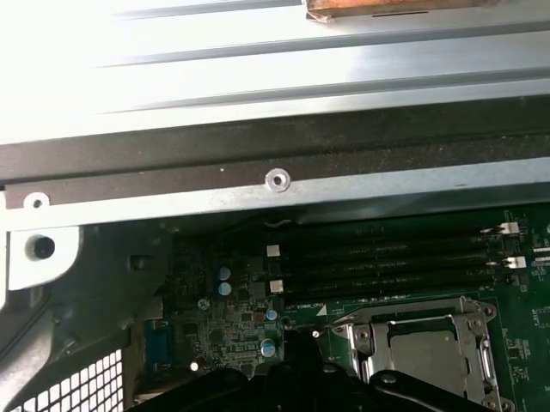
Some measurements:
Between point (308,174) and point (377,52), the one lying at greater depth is point (377,52).
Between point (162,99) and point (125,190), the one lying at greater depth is point (162,99).
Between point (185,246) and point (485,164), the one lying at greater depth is point (185,246).
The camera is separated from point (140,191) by 7.0 centimeters.
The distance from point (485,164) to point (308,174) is 3.7 centimeters.
